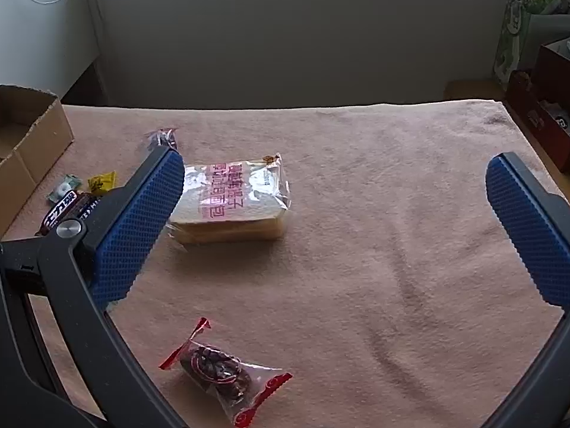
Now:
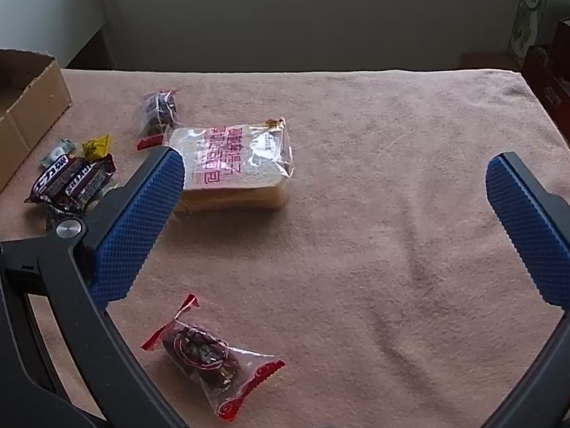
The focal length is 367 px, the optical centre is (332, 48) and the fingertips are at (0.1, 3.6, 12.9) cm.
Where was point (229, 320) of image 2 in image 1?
[239, 340]
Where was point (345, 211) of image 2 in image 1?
[339, 238]
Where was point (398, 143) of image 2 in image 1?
[386, 174]
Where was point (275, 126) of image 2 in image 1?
[272, 162]
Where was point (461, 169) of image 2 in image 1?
[445, 197]
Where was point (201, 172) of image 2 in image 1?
[206, 207]
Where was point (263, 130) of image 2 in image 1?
[261, 166]
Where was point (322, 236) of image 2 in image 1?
[319, 262]
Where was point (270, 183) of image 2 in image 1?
[270, 215]
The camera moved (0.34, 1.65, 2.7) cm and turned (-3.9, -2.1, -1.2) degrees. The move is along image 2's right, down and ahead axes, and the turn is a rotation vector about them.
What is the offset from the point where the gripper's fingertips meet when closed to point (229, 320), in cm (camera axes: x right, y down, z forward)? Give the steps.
Match in image 1: (239, 340)
Lens distortion: too large to triangulate
Depth by eye ≈ 18.7 cm
Right of the camera ≈ -6.8 cm
Down from the camera ≈ 18.1 cm
Offset = (right, down, depth) − fingertips = (-6.8, 18.1, 18.7) − (0.1, 3.6, 12.9) = (-6.9, 14.5, 5.8) cm
Would the fingertips close on that exact spot? no
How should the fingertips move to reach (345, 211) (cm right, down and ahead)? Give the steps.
Match in image 1: (339, 238)
Lens distortion: too large to triangulate
Depth by eye ≈ 27.5 cm
Right of the camera ≈ 1.0 cm
Down from the camera ≈ 13.2 cm
Offset = (right, down, depth) − fingertips = (1.0, 13.2, 27.5) − (0.1, 3.6, 12.9) = (0.9, 9.6, 14.6) cm
Would the fingertips close on that exact spot? no
